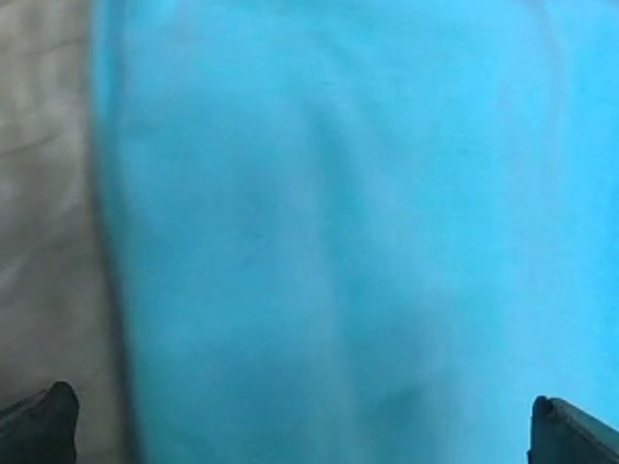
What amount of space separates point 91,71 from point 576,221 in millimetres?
131

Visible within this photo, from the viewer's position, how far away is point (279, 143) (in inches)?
6.56

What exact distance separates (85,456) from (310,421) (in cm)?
4.5

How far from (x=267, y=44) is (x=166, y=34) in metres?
0.02

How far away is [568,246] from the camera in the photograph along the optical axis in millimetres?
214

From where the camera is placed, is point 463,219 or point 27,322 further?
point 463,219

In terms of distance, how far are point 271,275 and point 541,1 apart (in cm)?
10.5

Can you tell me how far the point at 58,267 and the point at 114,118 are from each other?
3.0 centimetres

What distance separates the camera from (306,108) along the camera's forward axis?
17.0 centimetres

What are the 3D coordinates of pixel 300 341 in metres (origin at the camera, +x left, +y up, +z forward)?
(0.002, -0.023, 0.165)

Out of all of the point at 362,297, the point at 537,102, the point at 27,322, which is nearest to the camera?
the point at 27,322

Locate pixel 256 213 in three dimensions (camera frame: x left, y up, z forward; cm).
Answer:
(1.0, 0.3, 16.3)

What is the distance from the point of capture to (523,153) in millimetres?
203

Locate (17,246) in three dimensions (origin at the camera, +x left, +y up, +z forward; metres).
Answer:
(0.053, -0.003, 0.149)

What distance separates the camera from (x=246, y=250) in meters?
0.16

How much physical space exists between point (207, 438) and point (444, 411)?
5.9 centimetres

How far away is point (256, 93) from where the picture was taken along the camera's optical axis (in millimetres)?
164

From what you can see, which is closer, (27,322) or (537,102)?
(27,322)

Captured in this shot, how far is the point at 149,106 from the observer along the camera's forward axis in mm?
154

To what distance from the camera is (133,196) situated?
15.2 centimetres

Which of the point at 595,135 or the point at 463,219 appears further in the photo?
the point at 595,135

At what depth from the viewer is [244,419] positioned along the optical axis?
0.16 meters

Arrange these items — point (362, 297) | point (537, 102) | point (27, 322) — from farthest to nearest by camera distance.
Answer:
point (537, 102), point (362, 297), point (27, 322)
